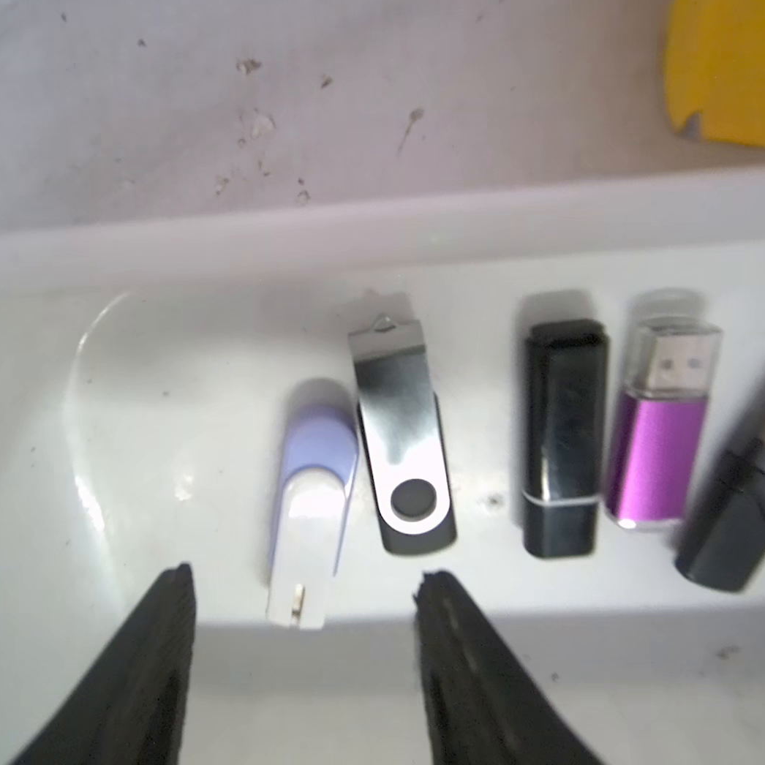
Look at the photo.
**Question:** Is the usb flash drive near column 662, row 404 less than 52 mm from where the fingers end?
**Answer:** nope

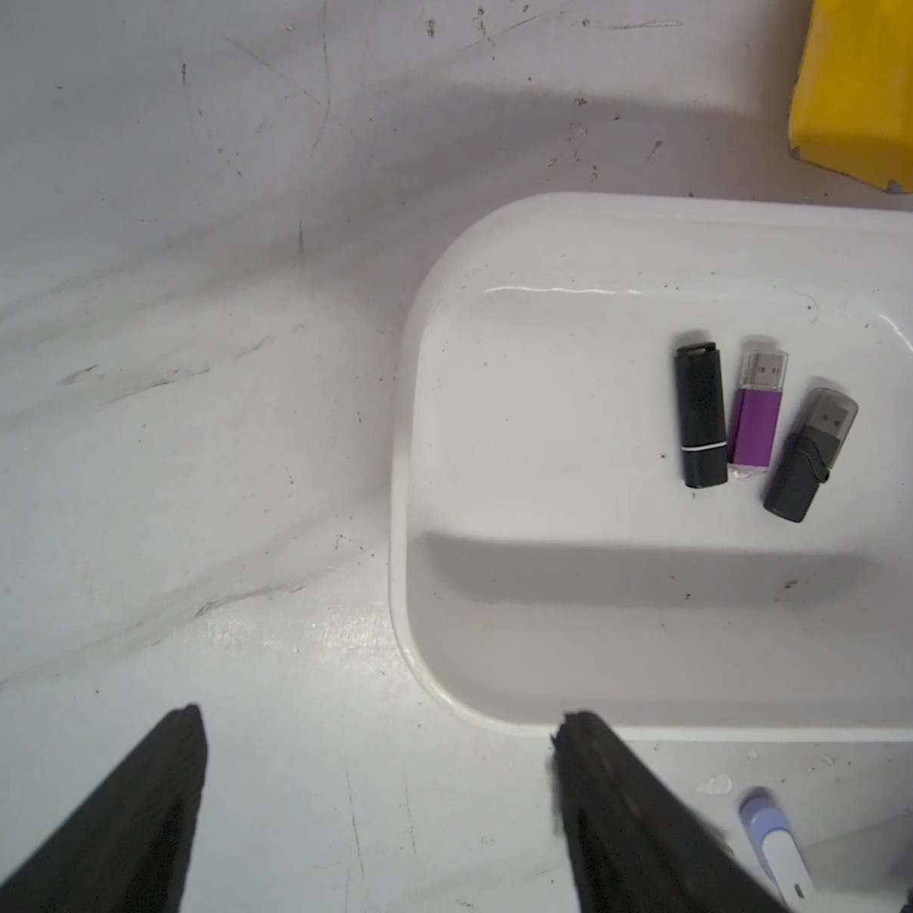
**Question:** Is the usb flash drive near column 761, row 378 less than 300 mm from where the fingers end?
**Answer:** yep

